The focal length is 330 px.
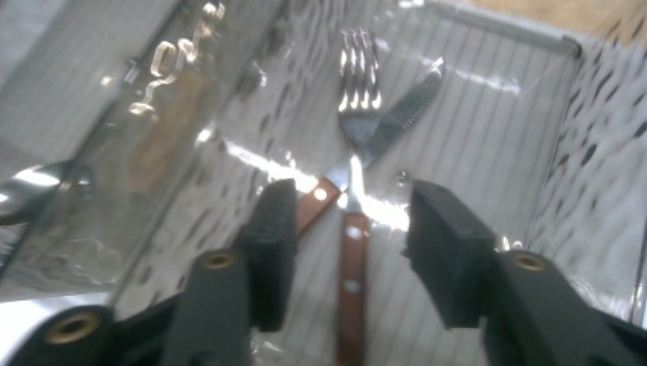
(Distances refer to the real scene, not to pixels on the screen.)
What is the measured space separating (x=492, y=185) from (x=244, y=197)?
5.59 inches

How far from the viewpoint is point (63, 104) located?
21.5 cm

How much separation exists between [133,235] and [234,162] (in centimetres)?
6.6

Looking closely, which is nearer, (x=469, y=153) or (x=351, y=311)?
(x=351, y=311)

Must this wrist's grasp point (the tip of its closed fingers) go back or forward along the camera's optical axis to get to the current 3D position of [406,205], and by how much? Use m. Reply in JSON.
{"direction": "forward", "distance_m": 0.074}

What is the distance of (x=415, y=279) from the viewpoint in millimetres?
176

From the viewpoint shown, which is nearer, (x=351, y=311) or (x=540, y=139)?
(x=351, y=311)

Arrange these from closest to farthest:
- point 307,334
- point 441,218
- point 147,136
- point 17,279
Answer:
point 441,218 → point 17,279 → point 147,136 → point 307,334

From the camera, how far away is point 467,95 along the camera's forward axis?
20.3cm

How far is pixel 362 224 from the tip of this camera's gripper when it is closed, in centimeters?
7.4

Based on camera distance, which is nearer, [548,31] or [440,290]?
[440,290]

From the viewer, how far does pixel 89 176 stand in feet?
0.421

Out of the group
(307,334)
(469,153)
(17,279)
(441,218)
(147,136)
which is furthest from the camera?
(469,153)

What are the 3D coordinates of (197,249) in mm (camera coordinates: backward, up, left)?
(-188, -38, 71)

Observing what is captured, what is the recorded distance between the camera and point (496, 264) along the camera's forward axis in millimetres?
68

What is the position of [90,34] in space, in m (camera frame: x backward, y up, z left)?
(-0.228, 0.103, 0.161)

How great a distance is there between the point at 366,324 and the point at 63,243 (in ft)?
0.462

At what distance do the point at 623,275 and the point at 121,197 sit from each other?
0.199m

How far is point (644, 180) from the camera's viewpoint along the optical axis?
11.9 centimetres

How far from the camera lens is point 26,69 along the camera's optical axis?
22.4 cm

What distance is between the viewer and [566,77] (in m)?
0.203

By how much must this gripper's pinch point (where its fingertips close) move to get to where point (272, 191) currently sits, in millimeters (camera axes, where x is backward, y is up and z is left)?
(17, 4, 23)

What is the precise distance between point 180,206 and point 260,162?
0.053m

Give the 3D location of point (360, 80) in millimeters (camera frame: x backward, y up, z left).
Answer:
(-209, 65, -24)

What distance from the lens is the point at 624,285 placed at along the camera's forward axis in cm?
10.9

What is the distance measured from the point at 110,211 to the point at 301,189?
0.309ft

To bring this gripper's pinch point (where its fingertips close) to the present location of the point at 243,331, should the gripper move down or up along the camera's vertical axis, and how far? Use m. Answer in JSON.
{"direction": "down", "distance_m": 0.016}
